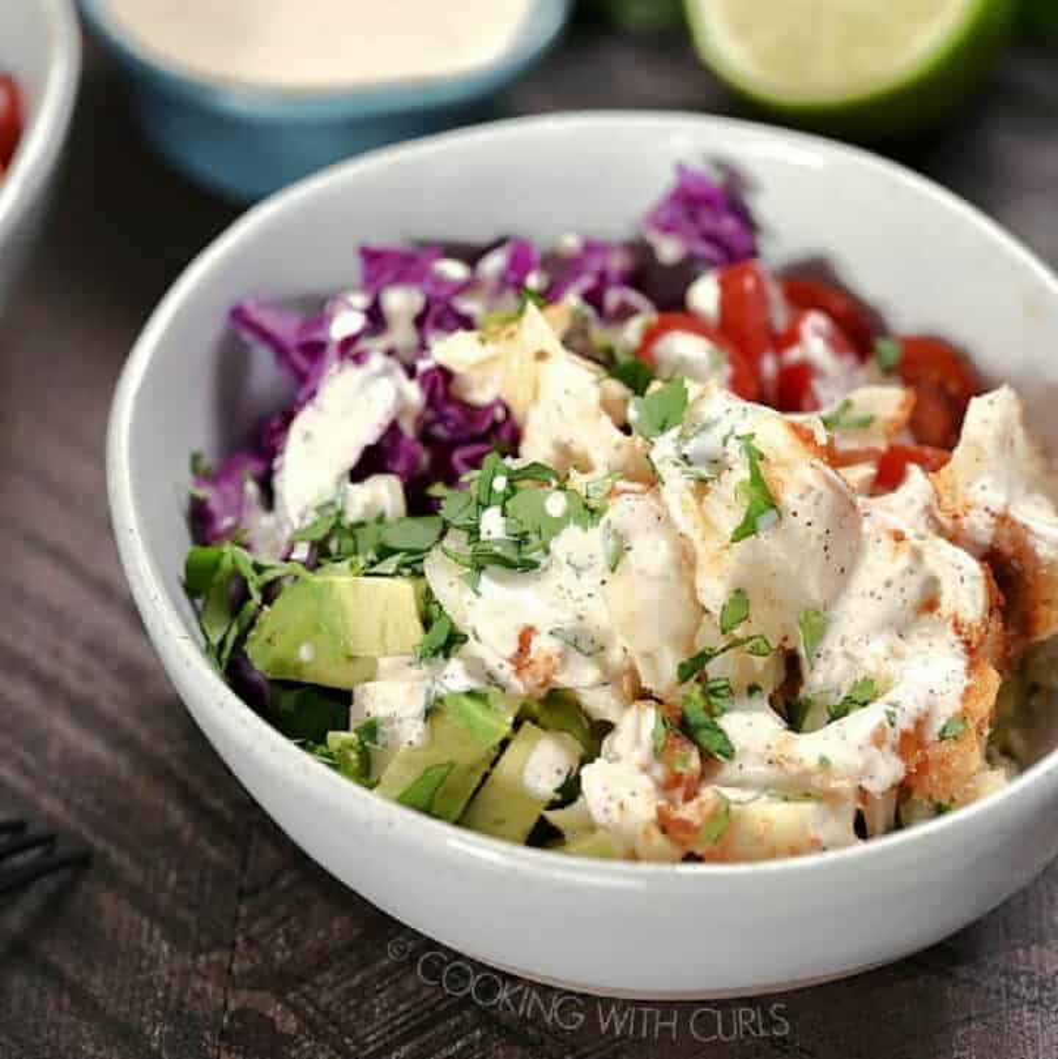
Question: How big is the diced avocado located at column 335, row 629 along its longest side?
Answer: I'd say 0.026 m.

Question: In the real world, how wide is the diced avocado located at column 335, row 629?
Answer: About 0.017 m, judging by the image.

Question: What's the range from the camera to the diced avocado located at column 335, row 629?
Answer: The diced avocado located at column 335, row 629 sits about 0.403 m away.

